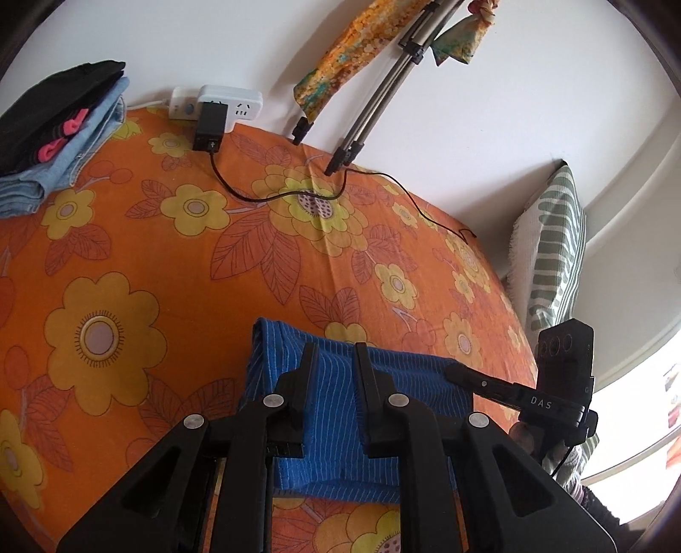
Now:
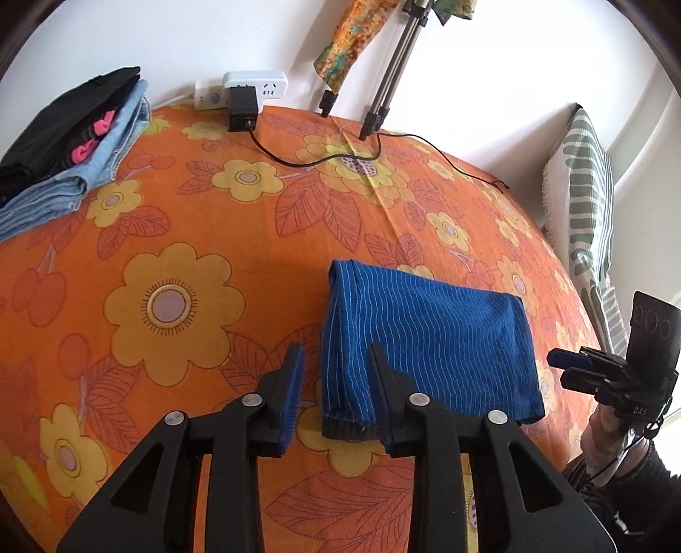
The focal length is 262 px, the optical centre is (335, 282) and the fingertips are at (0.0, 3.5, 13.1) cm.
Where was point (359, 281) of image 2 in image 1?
[286, 339]
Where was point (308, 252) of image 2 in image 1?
[236, 301]
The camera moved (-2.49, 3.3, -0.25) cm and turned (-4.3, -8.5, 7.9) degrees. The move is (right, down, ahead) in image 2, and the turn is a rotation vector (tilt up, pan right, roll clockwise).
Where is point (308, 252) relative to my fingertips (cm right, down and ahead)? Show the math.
In image 1: (236, 301)
Lens distortion: small
Corrected for the turn = (236, 301) rotated by (4.3, 8.5, -7.9) degrees = (281, 291)
Shift in y = 291 - 252 = 39 px
Pixels from centre = 291 - 282 = 9 px
Depth = (focal length × move down - pixels from centre × move ahead) / shift = (262 × 3.3 - 9 × (-0.25)) / 39 = (864.6 - (-2.25)) / 39 = 866.85 / 39 = 22.2 cm
Right of the camera = (x - centre x) × depth / focal length = (308 - 335) × 22.2 / 262 = -2.3 cm
Down from the camera = (y - centre y) × depth / focal length = (252 - 282) × 22.2 / 262 = -2.5 cm
From the fingertips = (right, down, depth) - fingertips = (-2.3, -2.5, 22.2) - (0.0, 3.5, 13.1) = (-2.3, -6.0, 9.1) cm
Between the fingers? no
